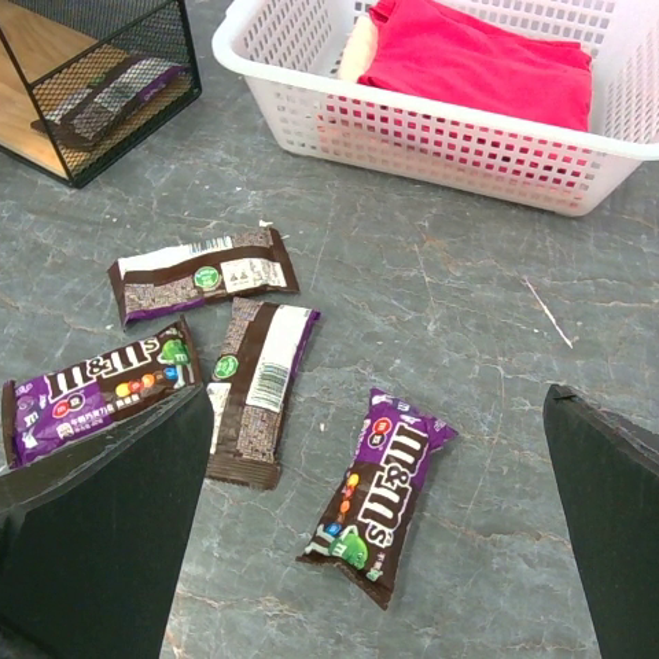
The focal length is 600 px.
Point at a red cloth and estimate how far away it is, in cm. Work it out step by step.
Pixel: (483, 62)
Edges: (351, 32), (591, 84)
Apparent size = sqrt((591 - 351)^2 + (84 - 32)^2) = 246 px
Physical size ≈ 23.0 cm
Distance = focal length * physical size / apparent size = 600 * 23.0 / 246 = 56.1 cm
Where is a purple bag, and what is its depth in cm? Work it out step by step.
Pixel: (382, 489)
Edges: (349, 568), (417, 410)
Apparent size = sqrt((417 - 349)^2 + (568 - 410)^2) = 172 px
Physical size ≈ 9.8 cm
Distance = focal length * physical size / apparent size = 600 * 9.8 / 172 = 34.2 cm
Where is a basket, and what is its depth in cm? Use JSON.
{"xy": [628, 124], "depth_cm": 48.8}
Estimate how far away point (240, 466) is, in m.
0.357
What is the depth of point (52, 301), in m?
0.422
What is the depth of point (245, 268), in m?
0.423
